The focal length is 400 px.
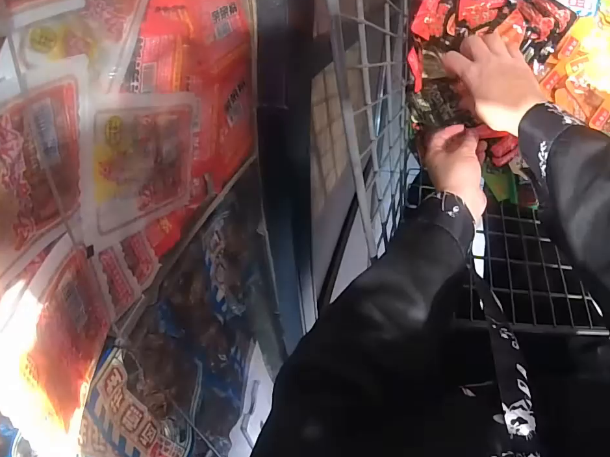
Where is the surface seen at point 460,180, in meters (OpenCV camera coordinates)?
(0.154, -0.050, 0.381)

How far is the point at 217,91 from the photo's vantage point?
25.1cm

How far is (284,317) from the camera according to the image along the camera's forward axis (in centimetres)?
44.5

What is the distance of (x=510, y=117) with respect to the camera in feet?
1.10

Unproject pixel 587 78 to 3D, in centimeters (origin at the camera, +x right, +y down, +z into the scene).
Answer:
(31.9, -19.6, 37.1)

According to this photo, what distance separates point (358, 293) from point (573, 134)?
23.2 cm

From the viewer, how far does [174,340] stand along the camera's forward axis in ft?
0.83

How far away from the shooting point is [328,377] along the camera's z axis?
280mm

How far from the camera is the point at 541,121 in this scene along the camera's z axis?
30.5 centimetres

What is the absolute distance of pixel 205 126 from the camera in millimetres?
246

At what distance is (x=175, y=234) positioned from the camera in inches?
9.31

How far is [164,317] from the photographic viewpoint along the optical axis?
0.820 ft

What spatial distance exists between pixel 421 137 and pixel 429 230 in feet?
0.71

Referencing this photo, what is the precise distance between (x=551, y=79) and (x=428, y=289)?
0.31 metres

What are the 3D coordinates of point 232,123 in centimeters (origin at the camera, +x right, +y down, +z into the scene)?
(-5.5, -7.4, 27.9)
